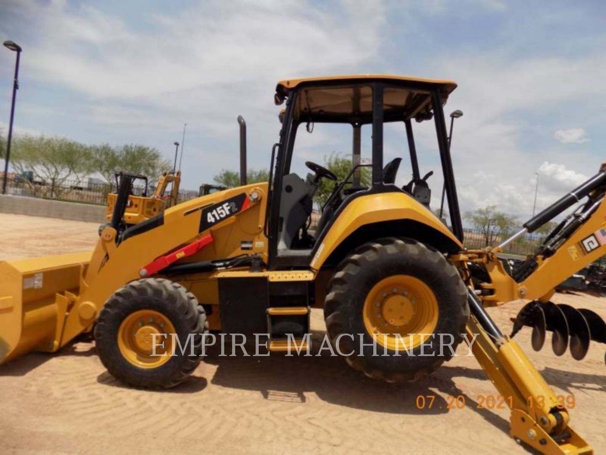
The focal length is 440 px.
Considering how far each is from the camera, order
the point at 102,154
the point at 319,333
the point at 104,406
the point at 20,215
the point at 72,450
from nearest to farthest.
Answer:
the point at 72,450
the point at 104,406
the point at 319,333
the point at 20,215
the point at 102,154

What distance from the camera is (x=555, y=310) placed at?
476 cm

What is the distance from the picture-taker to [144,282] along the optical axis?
3.79 metres

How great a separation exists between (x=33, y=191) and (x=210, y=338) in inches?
1080

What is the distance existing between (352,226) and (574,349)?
3009 millimetres

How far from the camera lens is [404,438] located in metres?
3.19

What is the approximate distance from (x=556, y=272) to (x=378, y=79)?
2.60 metres

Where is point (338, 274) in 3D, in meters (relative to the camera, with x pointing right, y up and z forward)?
(0.29, -0.38, 3.57)

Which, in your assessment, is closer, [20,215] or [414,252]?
[414,252]

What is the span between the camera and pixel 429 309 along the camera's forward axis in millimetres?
3613

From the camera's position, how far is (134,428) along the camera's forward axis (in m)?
3.08

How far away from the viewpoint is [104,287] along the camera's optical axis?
4.19 m

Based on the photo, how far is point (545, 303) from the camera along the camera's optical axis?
15.8 feet

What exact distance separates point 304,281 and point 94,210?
17171mm

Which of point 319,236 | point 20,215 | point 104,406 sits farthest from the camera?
point 20,215

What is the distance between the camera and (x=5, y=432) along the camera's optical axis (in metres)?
2.88

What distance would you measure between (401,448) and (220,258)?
225cm

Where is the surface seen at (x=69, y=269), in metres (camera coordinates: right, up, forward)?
(-2.38, -0.43, 4.48)

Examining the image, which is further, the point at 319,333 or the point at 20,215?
the point at 20,215

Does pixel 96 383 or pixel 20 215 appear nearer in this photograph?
pixel 96 383

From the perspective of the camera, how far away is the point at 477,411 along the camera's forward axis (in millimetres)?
3715

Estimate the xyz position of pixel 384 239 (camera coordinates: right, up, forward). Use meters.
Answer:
(0.68, -0.10, 3.67)

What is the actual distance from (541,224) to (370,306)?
2281 mm
